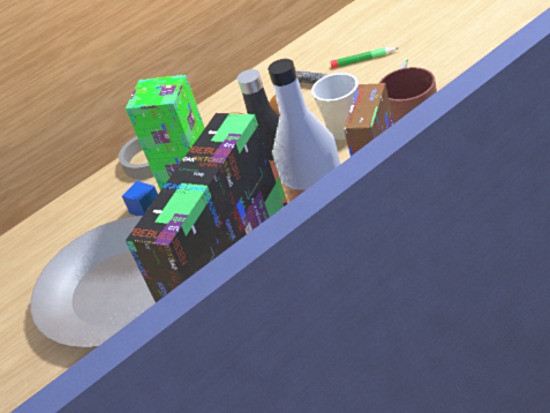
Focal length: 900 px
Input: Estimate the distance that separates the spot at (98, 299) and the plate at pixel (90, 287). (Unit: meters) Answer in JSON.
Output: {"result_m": 0.03}
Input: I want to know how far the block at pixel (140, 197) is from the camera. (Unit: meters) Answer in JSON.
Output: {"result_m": 1.33}
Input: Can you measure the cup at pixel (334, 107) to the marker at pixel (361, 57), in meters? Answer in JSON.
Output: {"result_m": 0.23}
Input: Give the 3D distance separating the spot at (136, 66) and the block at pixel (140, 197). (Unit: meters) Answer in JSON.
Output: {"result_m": 0.40}
